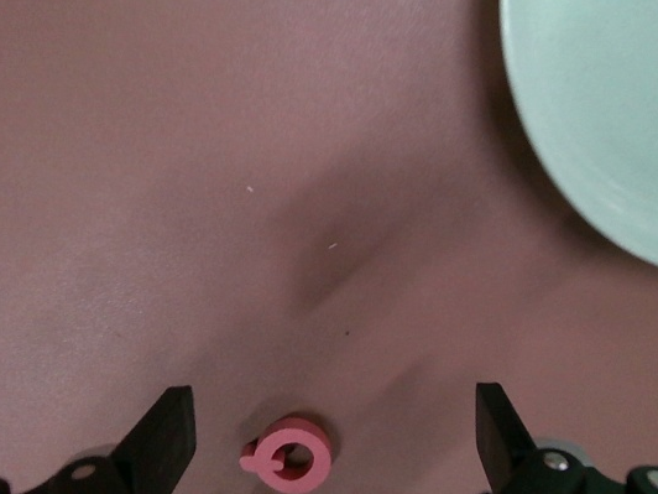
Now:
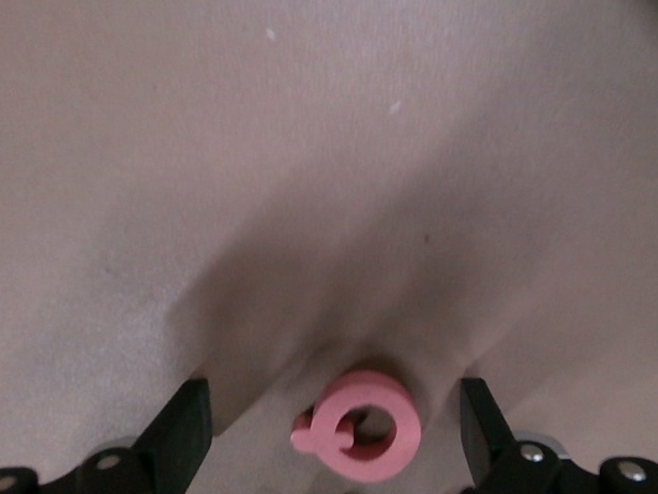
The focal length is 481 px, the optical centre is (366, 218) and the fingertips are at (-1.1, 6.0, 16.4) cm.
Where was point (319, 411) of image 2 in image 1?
[261, 444]
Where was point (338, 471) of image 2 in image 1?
[271, 485]
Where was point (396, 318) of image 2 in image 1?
[321, 386]
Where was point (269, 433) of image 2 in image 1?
[224, 456]
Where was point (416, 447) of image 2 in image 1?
[326, 473]
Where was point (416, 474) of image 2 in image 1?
[326, 491]
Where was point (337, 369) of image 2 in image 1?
[276, 416]
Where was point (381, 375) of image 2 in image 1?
[308, 423]
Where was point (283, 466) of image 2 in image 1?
[233, 478]
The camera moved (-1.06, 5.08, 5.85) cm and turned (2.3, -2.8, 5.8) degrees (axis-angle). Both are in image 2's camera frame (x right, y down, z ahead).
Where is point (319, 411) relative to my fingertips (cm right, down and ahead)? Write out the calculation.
Same point in image 1: (261, 444)
Lens distortion: small
With the camera's turn undone = (261, 444) rotated by (-2.3, 2.8, -5.8) degrees = (308, 474)
Shift in y = 474 - 411 = 63 px
Pixels from centre = 474 - 218 = 256 px
Depth = (focal length * move down - pixels from centre * move ahead) / shift = (481 * 5.08 - 256 * 5.85) / 63 = (2443.48 - 1497.6) / 63 = 945.88 / 63 = 15.0 cm
Right of the camera = (x - centre x) * depth / focal length = (319 - 366) * 15.0 / 481 = -1.5 cm
Down from the camera = (y - centre y) * depth / focal length = (411 - 218) * 15.0 / 481 = 6.0 cm
From the fingertips = (right, down, depth) - fingertips = (-1.5, 6.0, 15.0) - (-1.1, 6.0, 16.4) = (-0.4, 0.0, -1.4) cm
If I closed now, would that point be between the fingertips? yes
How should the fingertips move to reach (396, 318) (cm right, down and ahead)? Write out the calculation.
Same point in image 1: (321, 386)
Lens distortion: small
With the camera's turn undone = (321, 386) rotated by (-2.3, 2.8, -5.8) degrees = (362, 410)
Shift in y = 410 - 318 = 92 px
Pixels from centre = 410 - 218 = 192 px
Depth = (focal length * move down - pixels from centre * move ahead) / shift = (481 * 5.08 - 192 * 5.85) / 92 = (2443.48 - 1123.2) / 92 = 1320.28 / 92 = 14.4 cm
Right of the camera = (x - centre x) * depth / focal length = (396 - 366) * 14.4 / 481 = 0.9 cm
Down from the camera = (y - centre y) * depth / focal length = (318 - 218) * 14.4 / 481 = 3.0 cm
From the fingertips = (right, down, depth) - fingertips = (0.9, 3.0, 14.4) - (-1.1, 6.0, 16.4) = (2.0, -3.0, -2.0) cm
If I closed now, would that point be between the fingertips? no
